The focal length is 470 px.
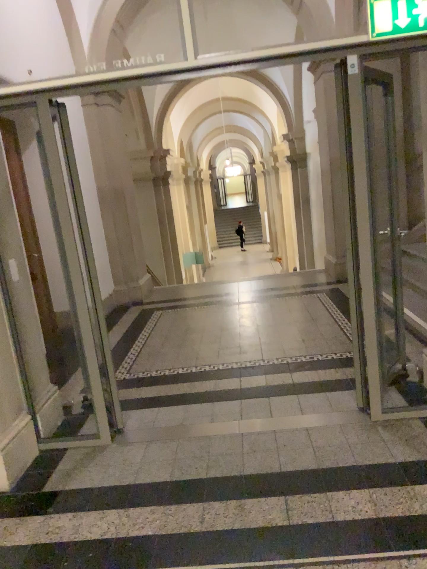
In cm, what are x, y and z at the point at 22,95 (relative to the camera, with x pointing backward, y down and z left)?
(-260, -100, 105)

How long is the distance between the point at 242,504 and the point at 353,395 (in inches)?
48.8

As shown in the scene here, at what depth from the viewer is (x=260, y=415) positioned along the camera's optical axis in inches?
123

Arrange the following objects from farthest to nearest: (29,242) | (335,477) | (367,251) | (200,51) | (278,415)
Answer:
(29,242) → (278,415) → (367,251) → (200,51) → (335,477)

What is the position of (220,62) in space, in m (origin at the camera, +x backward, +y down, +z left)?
(-2.51, -1.15, -0.04)

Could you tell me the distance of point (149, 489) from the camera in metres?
2.48

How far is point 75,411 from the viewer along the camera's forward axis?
11.4 ft

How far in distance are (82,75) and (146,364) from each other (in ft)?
8.21

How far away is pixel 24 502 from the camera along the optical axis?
251 cm

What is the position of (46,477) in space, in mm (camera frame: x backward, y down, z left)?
(-2705, 1143, 949)

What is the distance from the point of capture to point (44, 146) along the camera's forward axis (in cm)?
269

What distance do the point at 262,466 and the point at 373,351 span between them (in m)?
0.98

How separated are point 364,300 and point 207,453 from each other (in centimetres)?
131

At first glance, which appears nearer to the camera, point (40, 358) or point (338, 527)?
point (338, 527)

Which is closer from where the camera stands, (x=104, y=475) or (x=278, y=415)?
(x=104, y=475)

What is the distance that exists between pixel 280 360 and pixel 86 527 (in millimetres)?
2181

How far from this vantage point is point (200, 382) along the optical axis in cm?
379

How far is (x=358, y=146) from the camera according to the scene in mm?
2602

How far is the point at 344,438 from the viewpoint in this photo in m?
2.74

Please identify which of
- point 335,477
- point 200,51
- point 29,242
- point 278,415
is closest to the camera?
point 335,477

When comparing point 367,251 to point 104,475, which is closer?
point 104,475

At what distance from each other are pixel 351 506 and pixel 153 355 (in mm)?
2598

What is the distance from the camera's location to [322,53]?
250 cm
